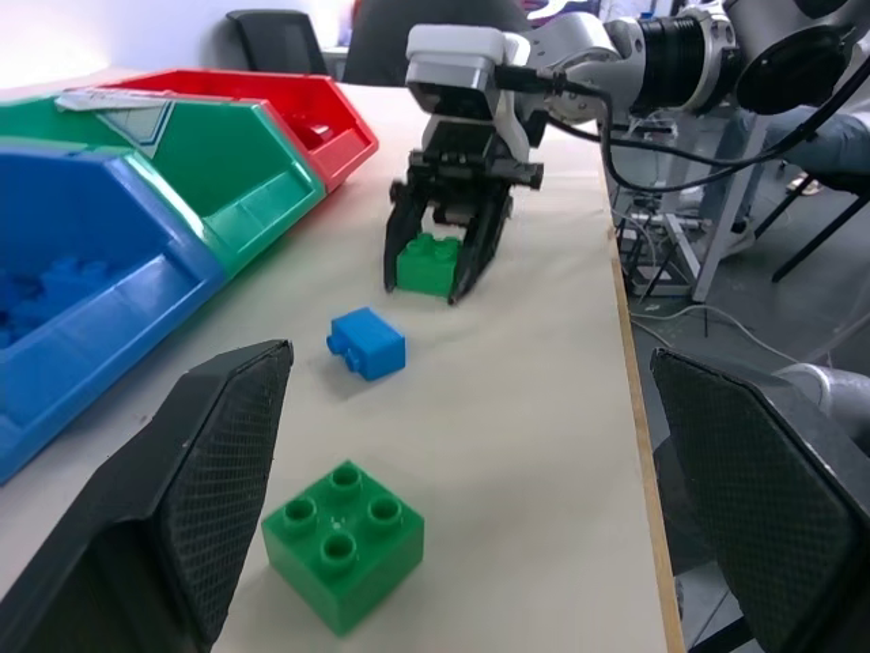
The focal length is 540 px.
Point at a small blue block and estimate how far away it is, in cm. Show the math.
Location: (370, 346)
Edges: (334, 319), (398, 370)
Span in the image = √((398 − 334)² + (370 − 319)²) = 82 px
True span ≈ 3.6 cm
Distance = focal length × true span / span in the image = 540 × 3.6 / 82 = 23.7 cm
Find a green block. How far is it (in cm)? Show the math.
Location: (345, 540)
Edges: (294, 587), (392, 495)
Span in the image = √((392 − 294)² + (587 − 495)²) = 134 px
True span ≈ 3.7 cm
Distance = focal length × true span / span in the image = 540 × 3.7 / 134 = 14.9 cm
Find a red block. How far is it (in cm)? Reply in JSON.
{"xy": [306, 105], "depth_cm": 44.2}
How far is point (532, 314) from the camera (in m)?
0.28
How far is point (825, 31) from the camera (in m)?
0.29
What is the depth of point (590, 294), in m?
0.30
